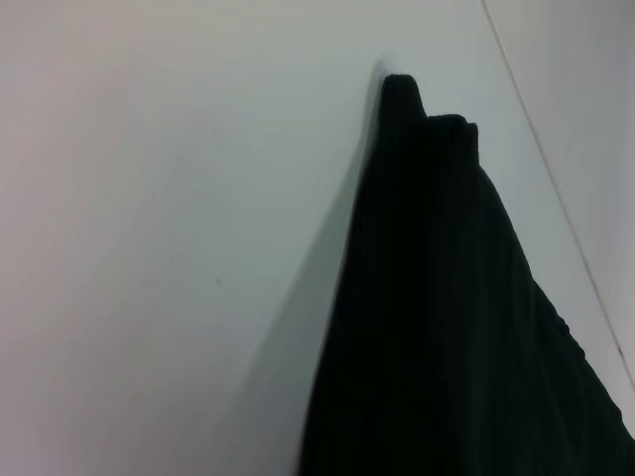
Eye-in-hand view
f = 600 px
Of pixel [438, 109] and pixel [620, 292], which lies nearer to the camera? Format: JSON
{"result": "pixel [438, 109]"}
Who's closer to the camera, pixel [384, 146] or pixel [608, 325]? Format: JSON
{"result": "pixel [384, 146]"}
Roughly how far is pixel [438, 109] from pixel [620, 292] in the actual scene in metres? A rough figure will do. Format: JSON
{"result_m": 0.41}
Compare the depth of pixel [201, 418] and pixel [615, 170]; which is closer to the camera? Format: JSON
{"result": "pixel [201, 418]"}
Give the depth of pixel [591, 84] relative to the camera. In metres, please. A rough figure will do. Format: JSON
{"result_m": 0.57}
